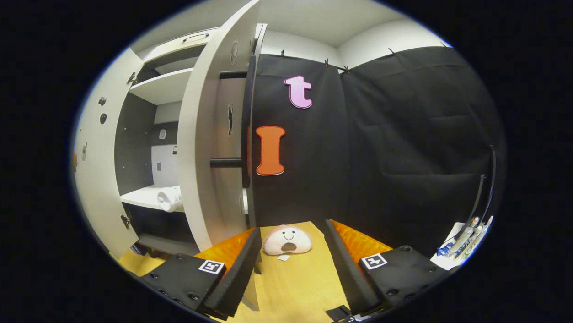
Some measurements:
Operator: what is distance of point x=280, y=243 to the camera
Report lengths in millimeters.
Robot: Roughly 506 mm from the viewpoint.
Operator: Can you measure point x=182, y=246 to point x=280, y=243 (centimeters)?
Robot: 39.9 cm or so.
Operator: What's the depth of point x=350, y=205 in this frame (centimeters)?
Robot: Roughly 90.5 cm.
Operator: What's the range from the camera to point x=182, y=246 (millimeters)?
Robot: Around 351 mm.
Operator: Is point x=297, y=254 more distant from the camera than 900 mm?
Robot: Nope
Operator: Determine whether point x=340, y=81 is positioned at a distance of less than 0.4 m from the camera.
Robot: Nope
